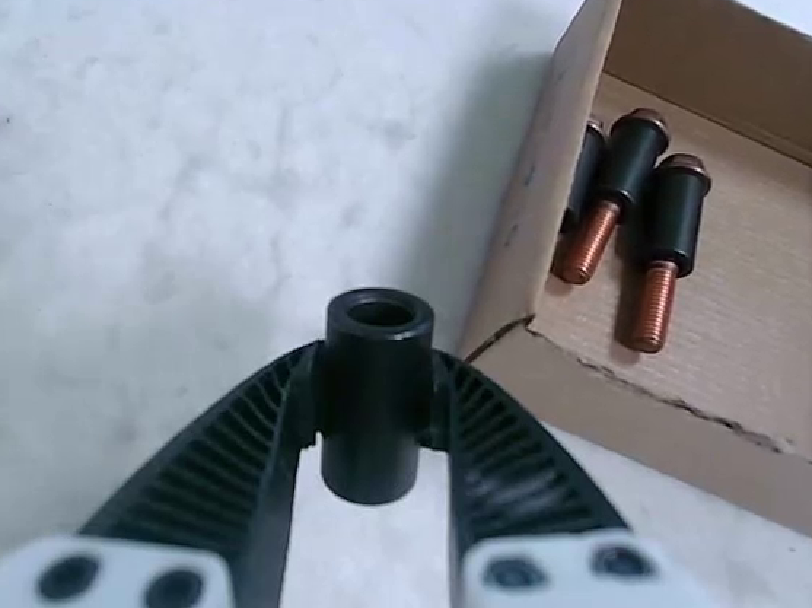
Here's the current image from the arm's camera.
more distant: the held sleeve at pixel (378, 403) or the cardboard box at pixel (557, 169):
The cardboard box.
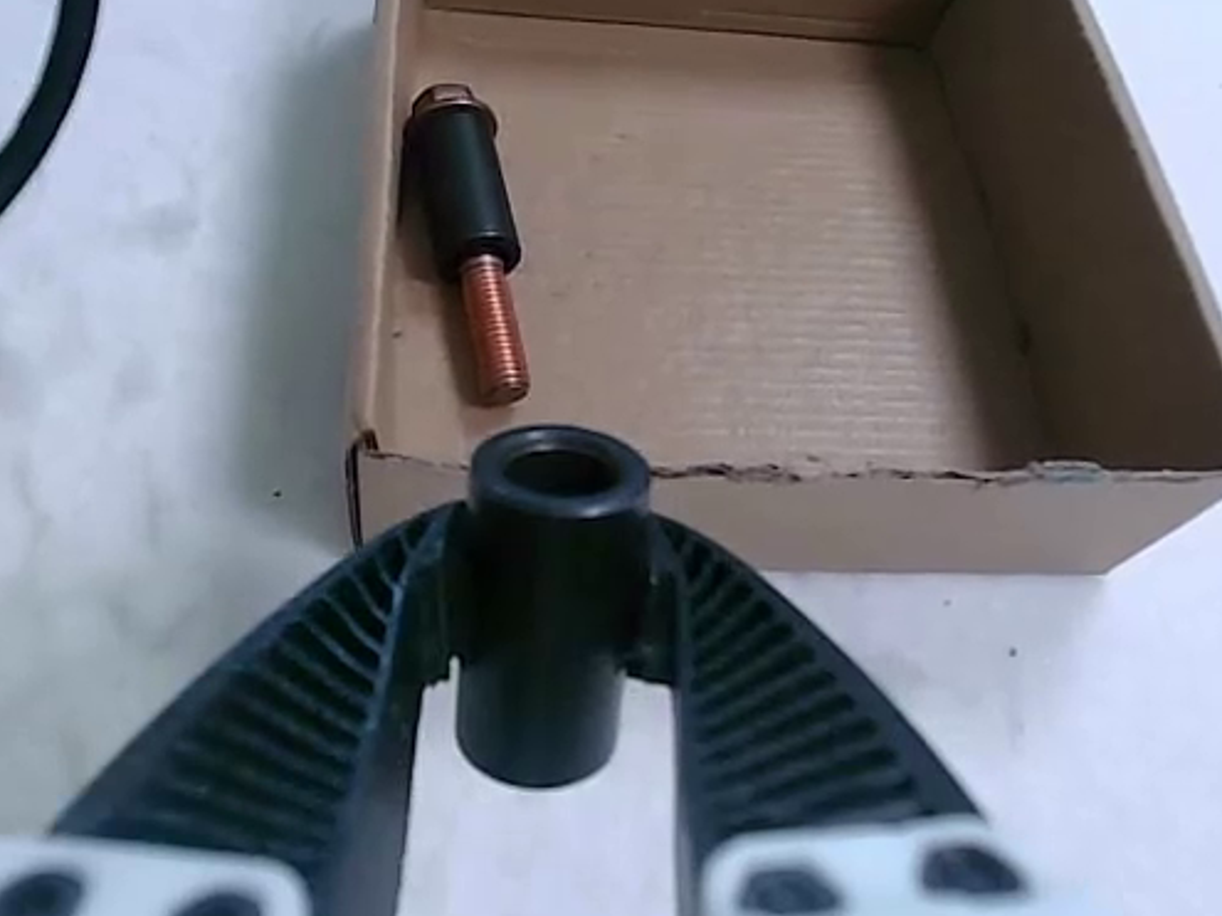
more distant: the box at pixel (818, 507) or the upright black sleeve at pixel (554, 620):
The box.
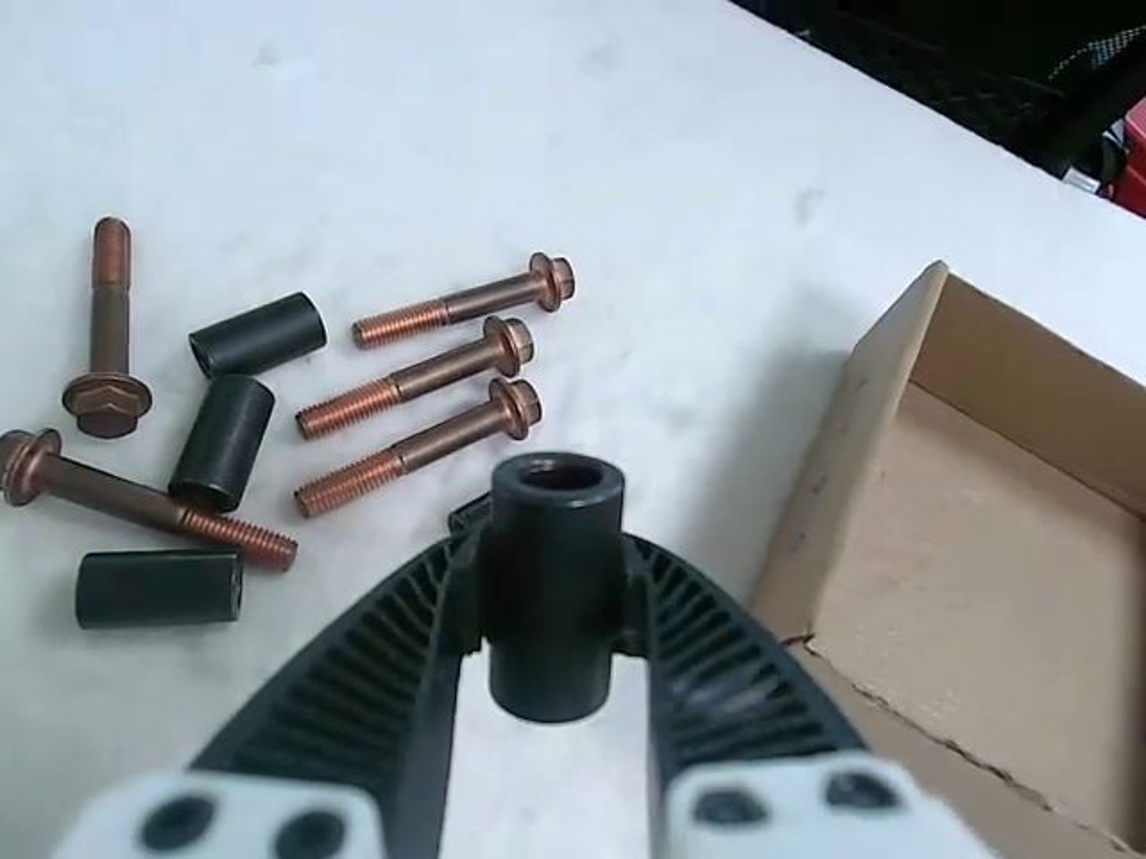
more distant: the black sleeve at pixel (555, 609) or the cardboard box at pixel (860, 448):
The cardboard box.
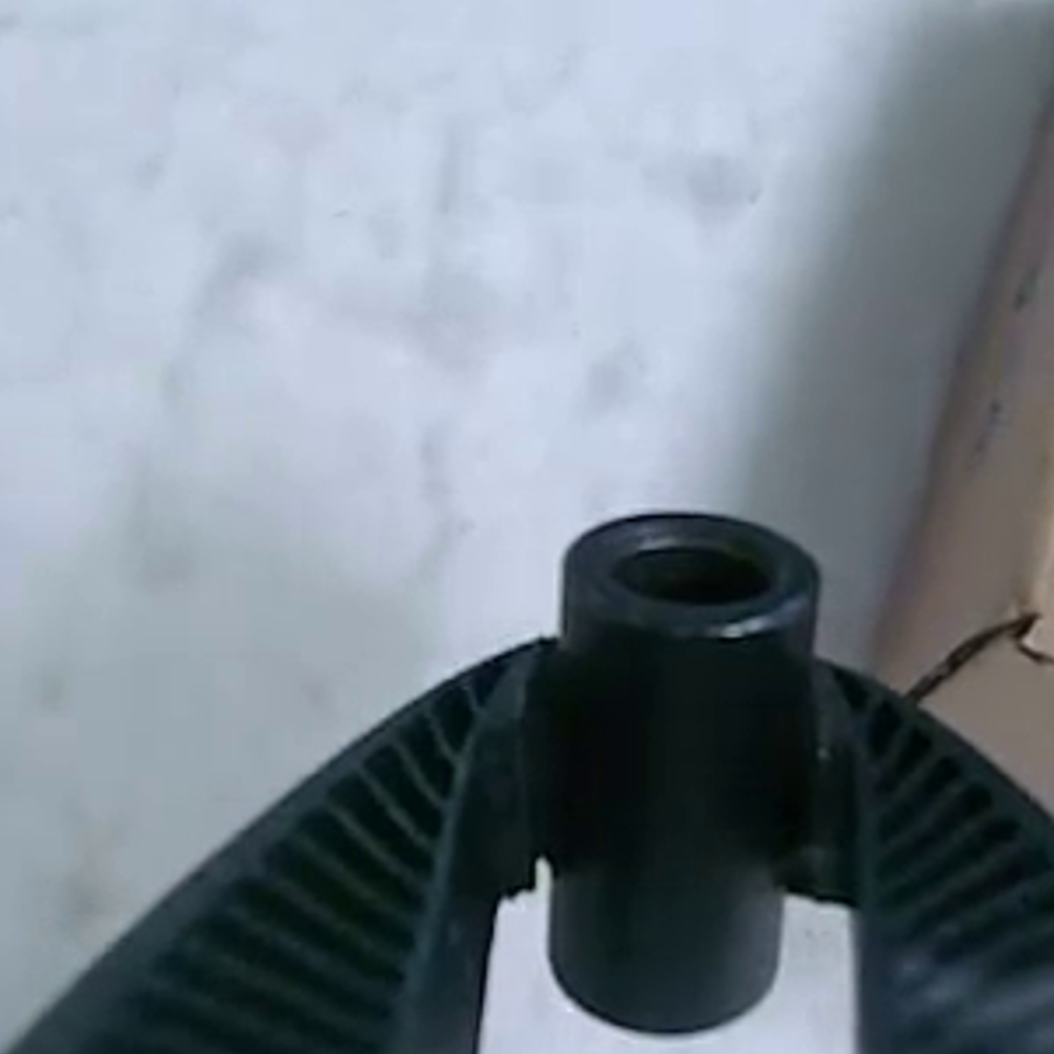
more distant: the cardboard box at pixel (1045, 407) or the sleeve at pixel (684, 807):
The cardboard box.
